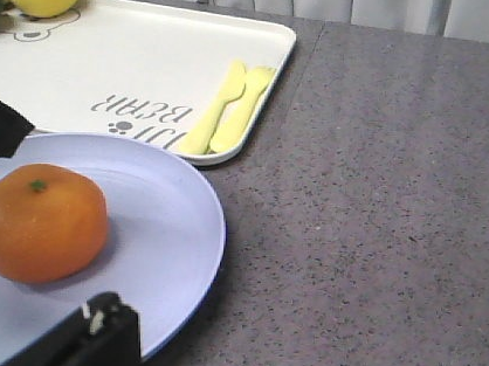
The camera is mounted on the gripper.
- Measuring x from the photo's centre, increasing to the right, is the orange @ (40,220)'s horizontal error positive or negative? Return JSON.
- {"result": "negative"}
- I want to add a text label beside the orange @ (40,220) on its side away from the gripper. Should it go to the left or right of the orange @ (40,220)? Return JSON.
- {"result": "left"}
